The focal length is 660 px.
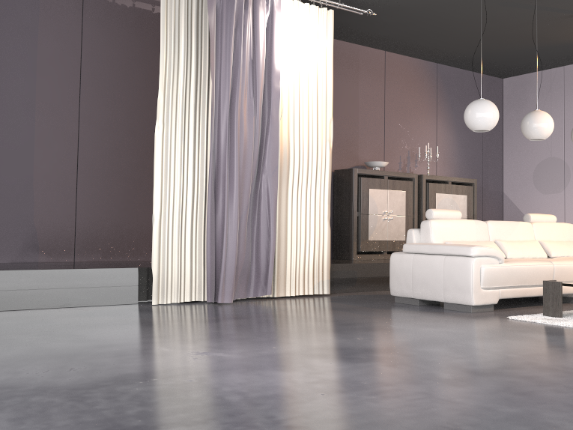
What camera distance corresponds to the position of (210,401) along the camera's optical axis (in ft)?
8.04

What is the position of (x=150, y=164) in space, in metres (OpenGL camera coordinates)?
(-1.38, 0.51, -6.68)

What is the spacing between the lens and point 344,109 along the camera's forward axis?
822 centimetres

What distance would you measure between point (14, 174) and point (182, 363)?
3574mm

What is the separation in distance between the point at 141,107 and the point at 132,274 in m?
1.94

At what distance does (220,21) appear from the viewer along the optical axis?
570cm

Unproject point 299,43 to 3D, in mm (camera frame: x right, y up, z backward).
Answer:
(130, 1647, -6339)

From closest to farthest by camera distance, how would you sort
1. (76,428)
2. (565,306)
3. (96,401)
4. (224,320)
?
(76,428) < (96,401) < (224,320) < (565,306)

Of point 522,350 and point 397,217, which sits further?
point 397,217

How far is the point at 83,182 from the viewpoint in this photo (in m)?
6.29

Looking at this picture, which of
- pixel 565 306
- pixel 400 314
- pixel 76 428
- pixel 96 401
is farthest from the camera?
pixel 565 306

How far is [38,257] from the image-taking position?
19.8 feet

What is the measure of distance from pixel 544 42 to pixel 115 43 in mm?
5160

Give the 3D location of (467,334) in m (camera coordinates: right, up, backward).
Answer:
(1.13, -0.75, -4.18)

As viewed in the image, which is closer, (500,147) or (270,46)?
(270,46)

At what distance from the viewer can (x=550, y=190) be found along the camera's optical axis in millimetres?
9414

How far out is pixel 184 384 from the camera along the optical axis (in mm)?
2698

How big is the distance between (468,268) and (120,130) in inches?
139

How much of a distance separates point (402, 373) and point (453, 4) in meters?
4.96

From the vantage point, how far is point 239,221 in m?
5.77

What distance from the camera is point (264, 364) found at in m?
3.13

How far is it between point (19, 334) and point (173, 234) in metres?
1.89

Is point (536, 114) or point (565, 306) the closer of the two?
point (565, 306)
